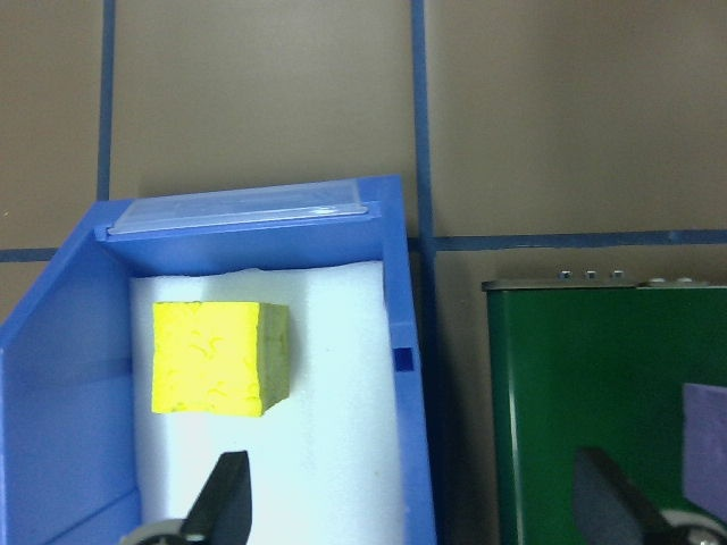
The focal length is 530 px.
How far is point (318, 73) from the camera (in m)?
0.382
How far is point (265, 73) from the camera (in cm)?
38.6
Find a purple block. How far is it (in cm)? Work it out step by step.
Position in the image: (705, 402)
Edges: (704, 385), (704, 509)
Span in pixels = 509 − 385 = 124 px
True span ≈ 6.2 cm
Distance = focal length × true span ÷ span in pixels = 530 × 6.2 ÷ 124 = 26.5 cm
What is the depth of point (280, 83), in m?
0.384
